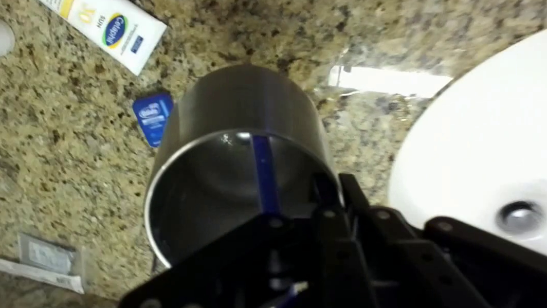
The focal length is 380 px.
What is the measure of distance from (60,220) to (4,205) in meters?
0.084

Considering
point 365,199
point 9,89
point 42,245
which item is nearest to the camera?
point 365,199

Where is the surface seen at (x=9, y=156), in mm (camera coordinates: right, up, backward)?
(-325, -3, -461)

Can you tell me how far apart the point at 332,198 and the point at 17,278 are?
607 mm

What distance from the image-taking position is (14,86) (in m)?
0.411

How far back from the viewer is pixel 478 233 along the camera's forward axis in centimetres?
11.7

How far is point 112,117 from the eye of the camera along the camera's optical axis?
0.403 metres

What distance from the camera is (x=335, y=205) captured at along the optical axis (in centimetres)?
13.6

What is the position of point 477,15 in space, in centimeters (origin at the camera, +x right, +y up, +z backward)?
(15.6, 10.6, -29.2)

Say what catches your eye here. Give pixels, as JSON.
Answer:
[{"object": "blue handle", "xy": [265, 174]}]

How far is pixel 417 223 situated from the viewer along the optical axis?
1.267 ft

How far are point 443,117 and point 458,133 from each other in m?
0.021

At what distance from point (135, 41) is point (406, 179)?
0.288 meters

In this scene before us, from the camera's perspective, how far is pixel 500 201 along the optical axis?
0.357 meters

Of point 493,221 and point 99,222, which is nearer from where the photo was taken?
point 493,221

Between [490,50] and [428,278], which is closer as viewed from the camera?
[428,278]

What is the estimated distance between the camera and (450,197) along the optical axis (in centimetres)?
36.6

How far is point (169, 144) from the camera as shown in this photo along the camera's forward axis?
15.4cm
